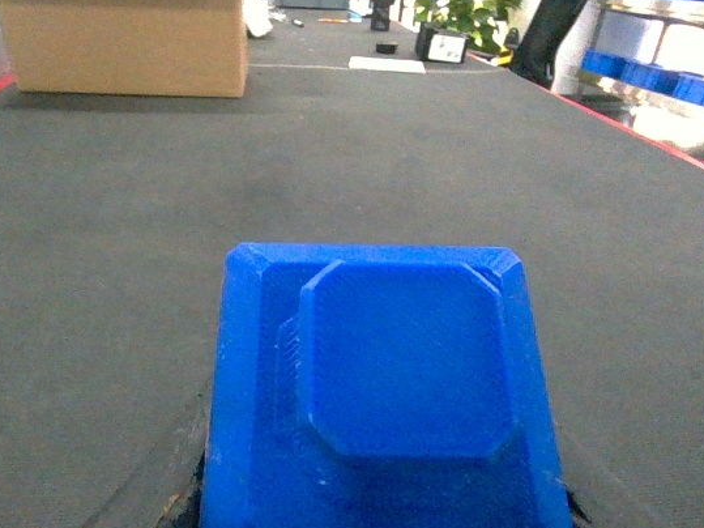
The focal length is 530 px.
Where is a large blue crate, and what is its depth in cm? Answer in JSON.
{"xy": [380, 437], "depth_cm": 6.2}
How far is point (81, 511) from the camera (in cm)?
30.6
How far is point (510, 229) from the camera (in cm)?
65.3
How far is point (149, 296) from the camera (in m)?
0.49
